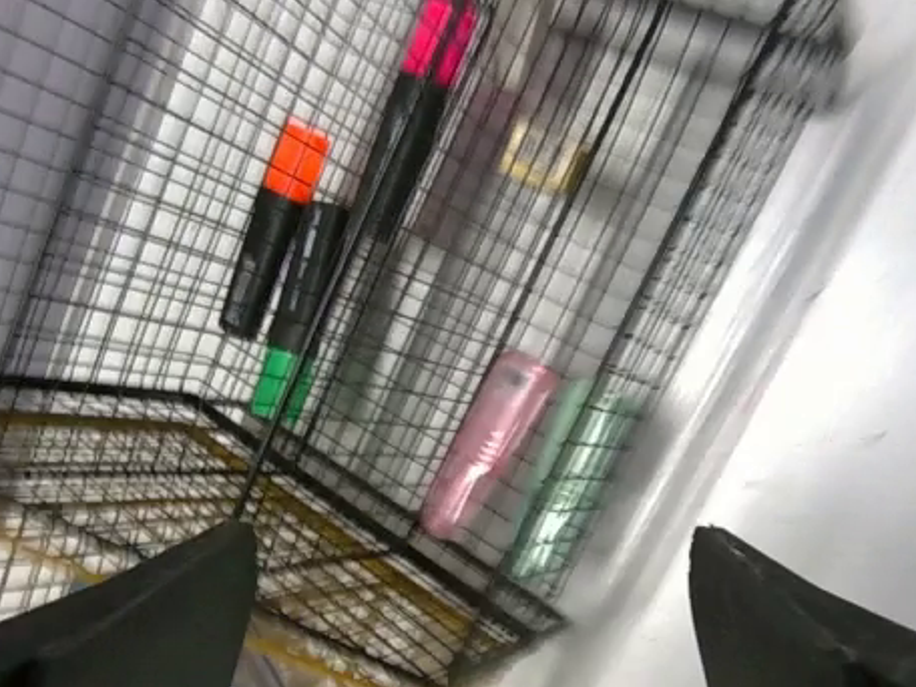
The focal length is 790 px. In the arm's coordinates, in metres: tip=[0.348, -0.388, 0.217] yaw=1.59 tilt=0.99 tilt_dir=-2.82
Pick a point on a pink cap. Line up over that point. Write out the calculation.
Pink cap: at (438, 3)
Going straight down, the gripper lands at: (693, 510)
Gap right in the picture ≈ -0.095 m
Gap up in the picture ≈ 0.218 m
Picture right, in the arm's axes = (cos(yaw), sin(yaw)) = (cos(1.59), sin(1.59)) = (-0.019, 1.000)
Picture up, in the arm's axes = (-sin(yaw), cos(yaw)) = (-1.000, -0.019)
Move = gap right × picture right + gap up × picture up = -0.095 × (-0.019, 1.000) + 0.218 × (-1.000, -0.019) = (-0.216, -0.099) m
Goal = tip + move = (0.348, -0.388) + (-0.216, -0.099) = (0.132, -0.487) m
Distance to move = √((-0.216)² + (-0.099)²) = 0.238 m
Lined up before the move (within 0.02 m)? 0.238 ≥ 0.02, so no
